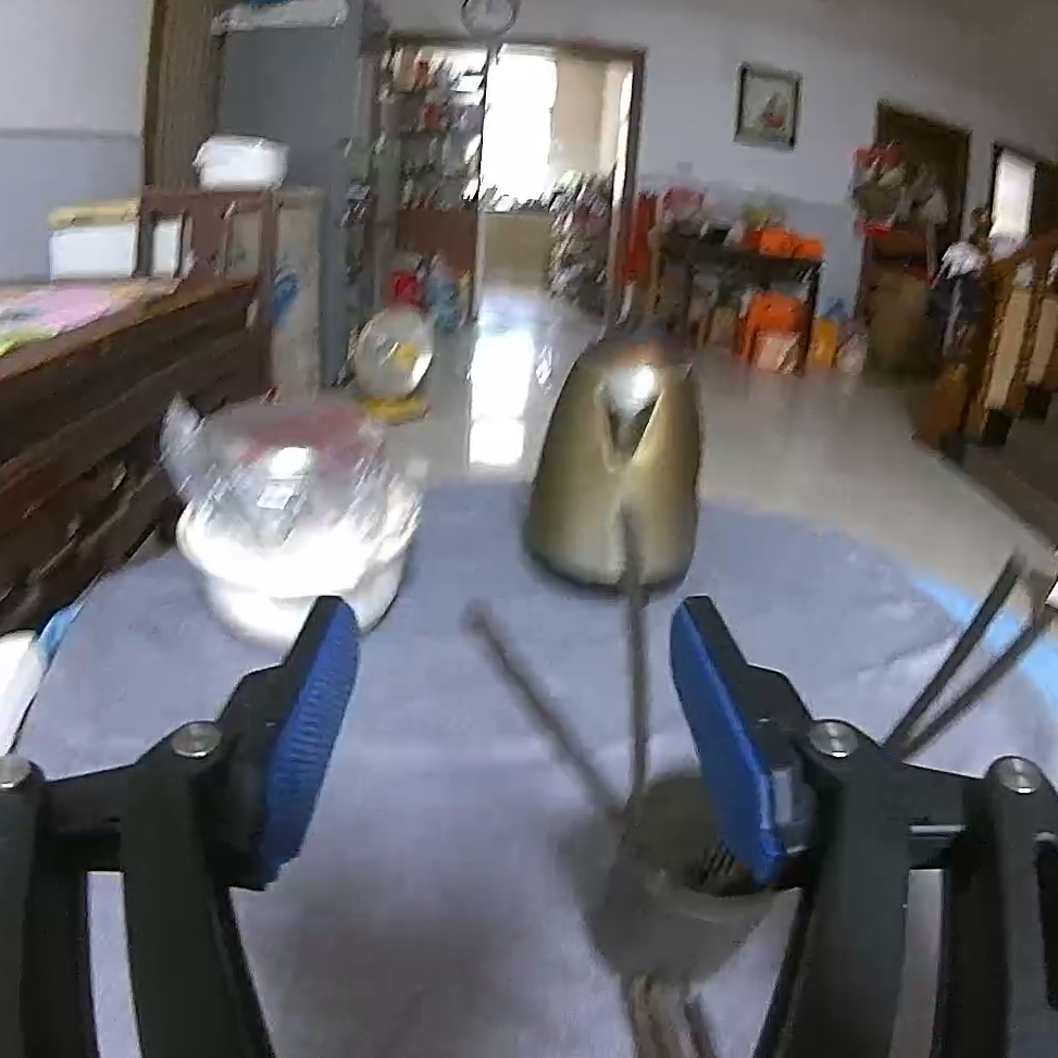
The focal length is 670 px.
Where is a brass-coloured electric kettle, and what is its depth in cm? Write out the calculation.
Position in the image: (621, 450)
Edges: (607, 585), (623, 335)
Apparent span = √((623 - 607)² + (585 - 335)²) = 251 px
Real span ≈ 20.7 cm
Depth = focal length · real span / apparent span = 670 · 20.7 / 251 = 55.3 cm
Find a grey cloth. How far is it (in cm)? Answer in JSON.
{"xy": [422, 960], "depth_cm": 24.5}
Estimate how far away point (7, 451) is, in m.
0.397
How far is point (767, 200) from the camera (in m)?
4.264
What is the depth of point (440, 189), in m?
4.365
